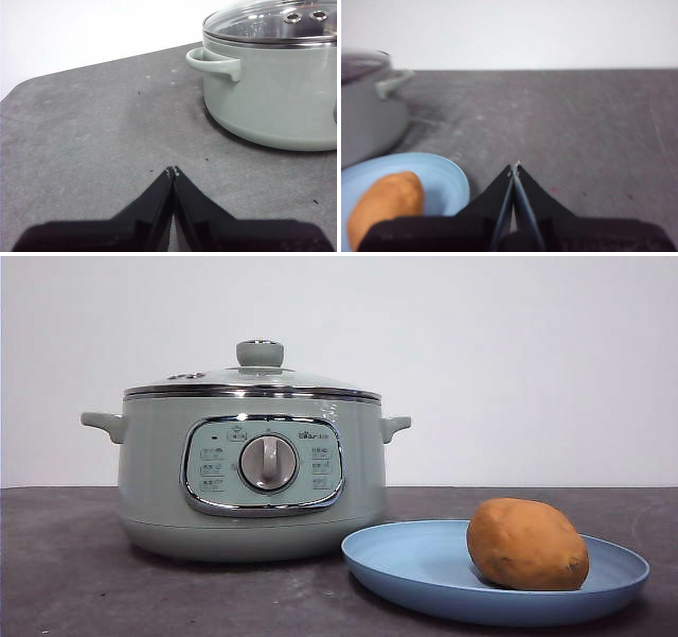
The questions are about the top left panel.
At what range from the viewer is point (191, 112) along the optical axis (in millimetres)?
408

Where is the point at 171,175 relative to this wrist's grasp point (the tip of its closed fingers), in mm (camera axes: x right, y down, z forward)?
(0, -3, -17)

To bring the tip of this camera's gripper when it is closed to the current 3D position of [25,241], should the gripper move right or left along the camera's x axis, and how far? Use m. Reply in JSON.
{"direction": "left", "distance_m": 0.032}

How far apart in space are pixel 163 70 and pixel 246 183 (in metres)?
0.40

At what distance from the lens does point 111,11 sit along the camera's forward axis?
682 mm

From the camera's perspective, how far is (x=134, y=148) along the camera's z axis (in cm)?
34.9

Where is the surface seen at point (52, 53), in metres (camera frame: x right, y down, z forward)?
(-0.349, -0.213, 0.700)

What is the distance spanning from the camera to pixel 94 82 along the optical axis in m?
0.61

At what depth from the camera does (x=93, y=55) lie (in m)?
0.73

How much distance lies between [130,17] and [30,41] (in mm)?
287

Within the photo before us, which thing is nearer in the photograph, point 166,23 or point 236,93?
point 236,93

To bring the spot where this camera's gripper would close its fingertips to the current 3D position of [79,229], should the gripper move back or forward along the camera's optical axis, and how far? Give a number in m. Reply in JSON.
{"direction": "back", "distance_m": 0.078}

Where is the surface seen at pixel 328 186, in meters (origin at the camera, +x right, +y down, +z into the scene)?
(0.158, 0.062, 0.244)

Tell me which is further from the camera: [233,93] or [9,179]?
[9,179]

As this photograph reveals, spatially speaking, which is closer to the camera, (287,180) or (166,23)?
(287,180)

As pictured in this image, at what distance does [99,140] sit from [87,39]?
0.45 meters

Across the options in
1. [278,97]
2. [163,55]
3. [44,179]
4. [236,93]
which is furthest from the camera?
[163,55]

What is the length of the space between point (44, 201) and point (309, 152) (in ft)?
1.07

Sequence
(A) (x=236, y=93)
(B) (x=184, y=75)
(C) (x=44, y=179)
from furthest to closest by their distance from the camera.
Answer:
(B) (x=184, y=75), (C) (x=44, y=179), (A) (x=236, y=93)

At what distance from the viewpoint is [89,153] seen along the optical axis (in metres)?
0.36

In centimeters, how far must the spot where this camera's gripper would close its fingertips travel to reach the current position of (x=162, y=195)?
3.7

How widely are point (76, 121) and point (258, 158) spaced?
1.068 feet

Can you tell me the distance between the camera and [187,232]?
0.08 metres

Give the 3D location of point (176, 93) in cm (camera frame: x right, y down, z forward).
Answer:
(0.8, -6.5, 47.6)

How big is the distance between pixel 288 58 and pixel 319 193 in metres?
0.14

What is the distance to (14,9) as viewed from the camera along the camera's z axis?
2.043 ft

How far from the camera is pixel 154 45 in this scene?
760mm
